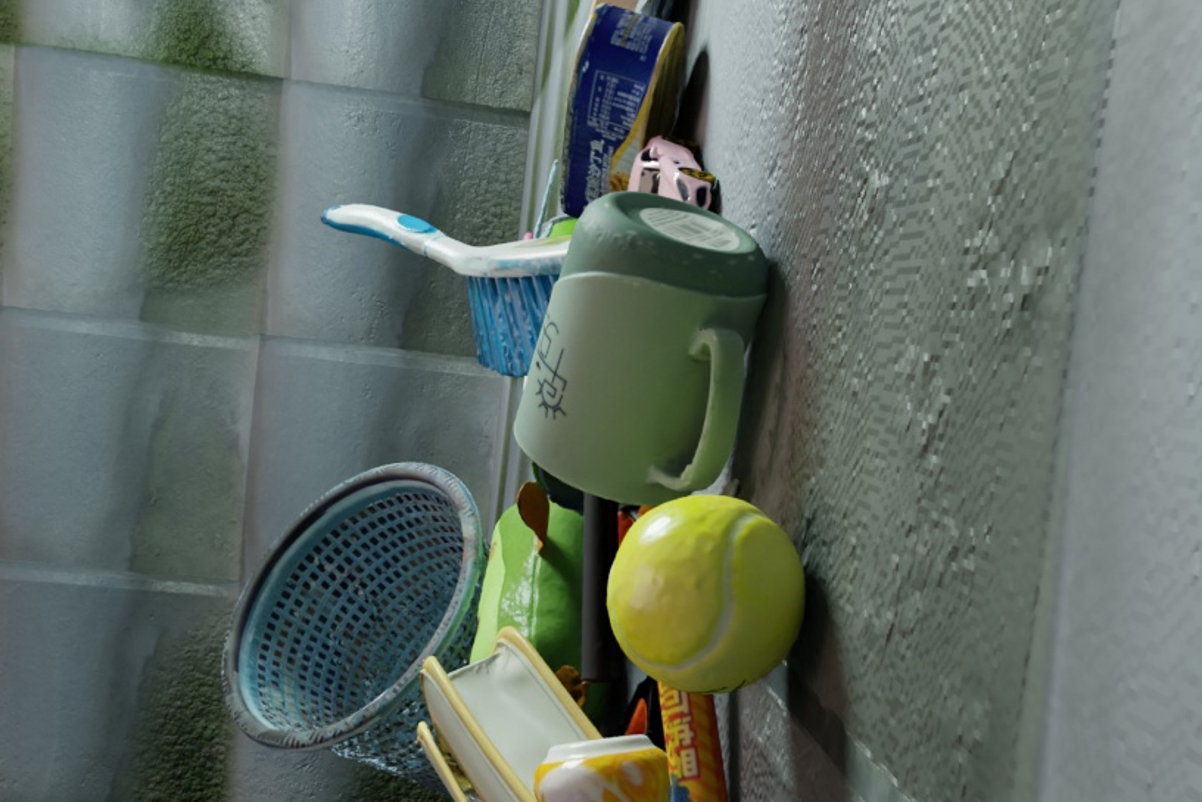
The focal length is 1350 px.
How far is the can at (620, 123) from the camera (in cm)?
79.3
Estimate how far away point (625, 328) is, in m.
0.499
